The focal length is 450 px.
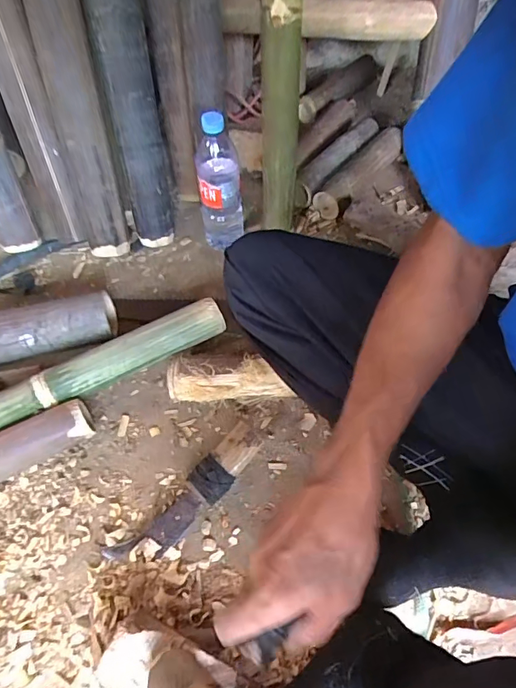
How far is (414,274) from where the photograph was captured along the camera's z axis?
357 millimetres

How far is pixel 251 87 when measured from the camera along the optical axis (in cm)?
105.8

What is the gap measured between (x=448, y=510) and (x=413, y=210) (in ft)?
2.013

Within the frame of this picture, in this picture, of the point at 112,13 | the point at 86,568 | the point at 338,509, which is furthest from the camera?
the point at 112,13

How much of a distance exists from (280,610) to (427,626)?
0.955 ft

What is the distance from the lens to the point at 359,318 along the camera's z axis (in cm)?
46.7

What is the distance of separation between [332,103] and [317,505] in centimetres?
97.5

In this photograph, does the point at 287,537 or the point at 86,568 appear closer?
the point at 287,537

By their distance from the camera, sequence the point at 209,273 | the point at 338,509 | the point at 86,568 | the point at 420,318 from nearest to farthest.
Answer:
the point at 338,509, the point at 420,318, the point at 86,568, the point at 209,273

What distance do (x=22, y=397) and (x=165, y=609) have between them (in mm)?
330

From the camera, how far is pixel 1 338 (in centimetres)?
65.8

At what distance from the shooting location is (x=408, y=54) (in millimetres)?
1086

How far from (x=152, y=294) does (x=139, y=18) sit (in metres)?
0.384

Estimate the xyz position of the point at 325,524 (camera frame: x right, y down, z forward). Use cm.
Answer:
(4.7, 12.5, 29.9)

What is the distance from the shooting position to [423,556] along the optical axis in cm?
44.3

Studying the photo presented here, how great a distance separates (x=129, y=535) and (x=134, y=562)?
3.5cm

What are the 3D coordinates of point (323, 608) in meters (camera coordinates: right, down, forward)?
(0.045, 0.182, 0.292)

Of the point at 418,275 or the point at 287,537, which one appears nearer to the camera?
the point at 287,537

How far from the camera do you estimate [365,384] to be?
339 millimetres

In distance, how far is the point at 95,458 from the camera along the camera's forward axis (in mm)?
616

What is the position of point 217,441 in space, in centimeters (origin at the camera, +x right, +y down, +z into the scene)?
(-5.8, 14.1, 63.0)

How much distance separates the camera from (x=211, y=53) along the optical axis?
0.691 m
